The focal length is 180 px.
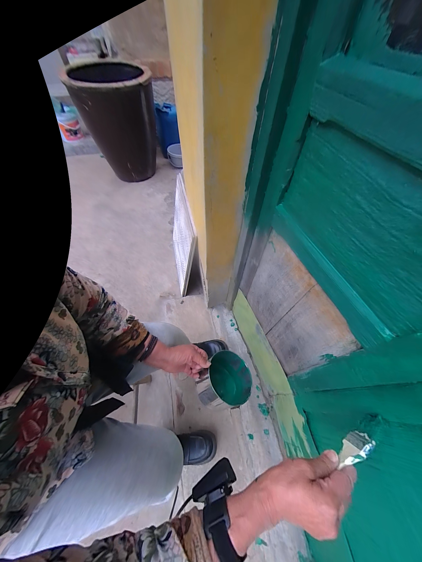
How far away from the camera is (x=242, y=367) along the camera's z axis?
21.15 inches

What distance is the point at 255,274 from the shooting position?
58.6 cm

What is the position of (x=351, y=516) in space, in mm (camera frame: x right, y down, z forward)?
(290, 486, 374)

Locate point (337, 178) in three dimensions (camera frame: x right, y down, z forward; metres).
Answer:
(0.177, -0.144, 0.255)

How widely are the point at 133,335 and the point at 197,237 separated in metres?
0.445

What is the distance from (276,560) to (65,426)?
810 millimetres

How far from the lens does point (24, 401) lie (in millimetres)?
185

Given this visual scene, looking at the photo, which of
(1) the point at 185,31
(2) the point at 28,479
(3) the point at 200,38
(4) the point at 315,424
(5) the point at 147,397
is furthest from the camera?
(5) the point at 147,397

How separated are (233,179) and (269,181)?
0.281ft

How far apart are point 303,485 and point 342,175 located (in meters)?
0.420

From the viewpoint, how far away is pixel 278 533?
22.53 inches

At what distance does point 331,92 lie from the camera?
0.707ft

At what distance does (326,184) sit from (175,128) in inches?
69.48

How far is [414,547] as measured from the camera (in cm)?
26.6

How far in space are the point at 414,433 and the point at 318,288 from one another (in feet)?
0.754

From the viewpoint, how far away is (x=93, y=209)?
145.1cm

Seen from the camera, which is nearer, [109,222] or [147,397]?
[147,397]

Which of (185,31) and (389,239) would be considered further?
(185,31)

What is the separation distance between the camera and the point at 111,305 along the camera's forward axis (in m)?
0.406

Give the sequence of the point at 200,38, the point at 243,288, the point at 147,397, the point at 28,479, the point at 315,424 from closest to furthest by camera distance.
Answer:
the point at 28,479 < the point at 200,38 < the point at 315,424 < the point at 243,288 < the point at 147,397

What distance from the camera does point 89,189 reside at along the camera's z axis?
5.117 feet

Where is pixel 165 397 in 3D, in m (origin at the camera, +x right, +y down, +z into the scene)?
(-0.216, 0.551, 0.858)

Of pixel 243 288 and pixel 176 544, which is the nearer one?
pixel 176 544
